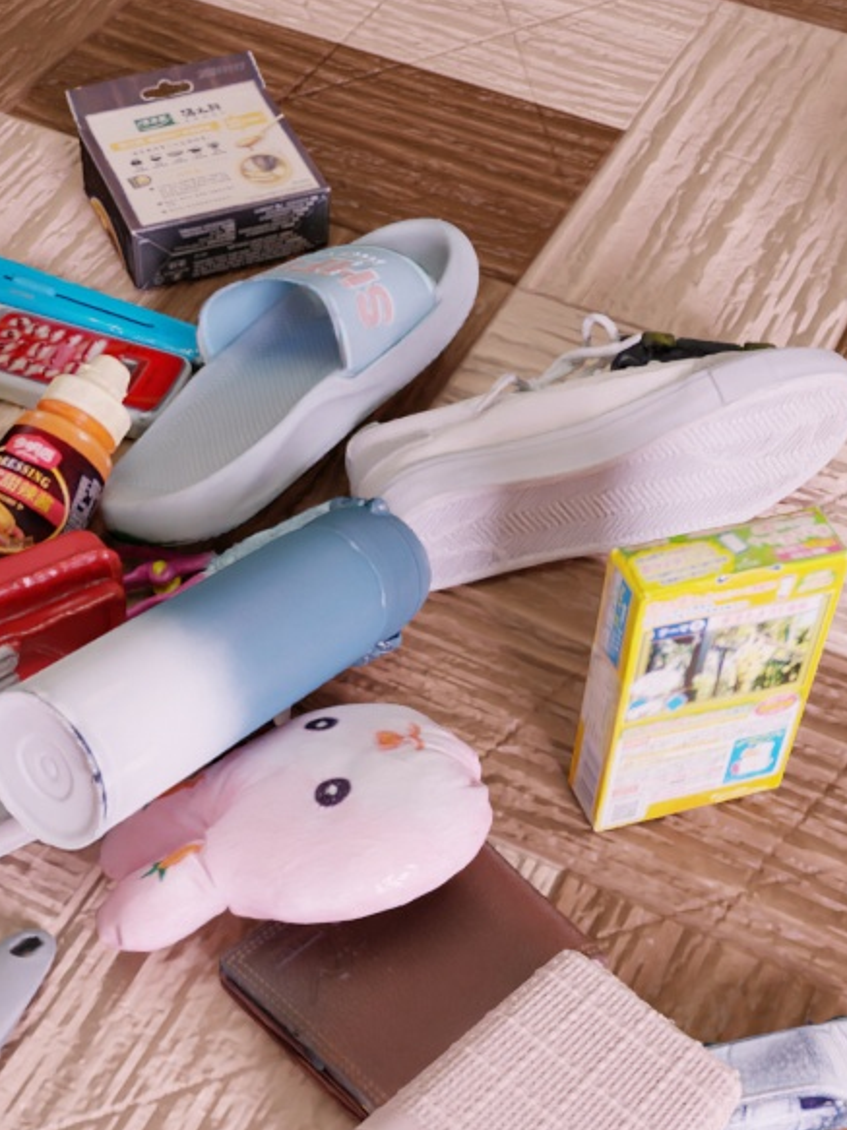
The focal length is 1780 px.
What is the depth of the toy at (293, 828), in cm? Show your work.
Opposite edges: (99, 855), (489, 793)
Actual size across the view: about 15.4 cm
Apparent size = sqrt((489 - 99)^2 + (855 - 793)^2) = 395 px
Distance from the camera = focal length * actual size / apparent size = 1780 * 15.4 / 395 = 69.4 cm
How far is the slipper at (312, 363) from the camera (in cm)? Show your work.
Opposite edges: (104, 526), (452, 224)
Actual size across the view: about 22.2 cm
Apparent size = sqrt((452 - 104)^2 + (526 - 224)^2) = 461 px
Distance from the camera = focal length * actual size / apparent size = 1780 * 22.2 / 461 = 85.7 cm
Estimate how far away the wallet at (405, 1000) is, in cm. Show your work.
Opposite edges: (282, 1045), (515, 870)
Actual size across the view: about 11.3 cm
Apparent size = sqrt((515 - 282)^2 + (1045 - 870)^2) = 291 px
Distance from the camera = focal length * actual size / apparent size = 1780 * 11.3 / 291 = 69.1 cm
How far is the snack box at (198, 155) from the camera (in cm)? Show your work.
Opposite edges: (86, 193), (302, 146)
Actual size across the view: about 12.3 cm
Apparent size = sqrt((302 - 86)^2 + (193 - 146)^2) = 221 px
Distance from the camera = focal length * actual size / apparent size = 1780 * 12.3 / 221 = 99.1 cm
